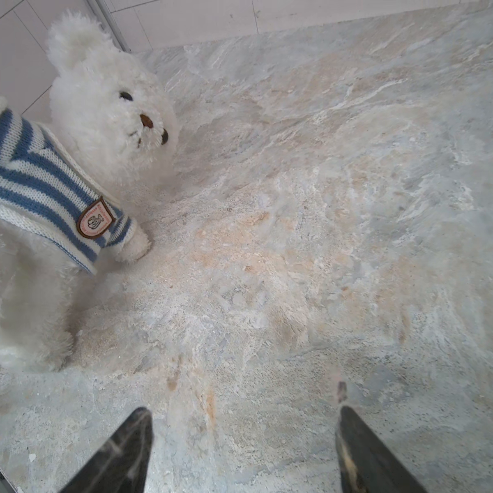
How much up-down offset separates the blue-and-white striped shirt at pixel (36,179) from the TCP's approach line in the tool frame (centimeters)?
4.4 cm up
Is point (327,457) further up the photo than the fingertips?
No
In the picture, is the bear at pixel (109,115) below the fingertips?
No
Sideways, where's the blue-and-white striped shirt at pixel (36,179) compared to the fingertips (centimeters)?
16.2 cm left
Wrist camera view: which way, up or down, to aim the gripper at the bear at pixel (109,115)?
Up
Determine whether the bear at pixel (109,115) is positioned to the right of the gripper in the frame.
No
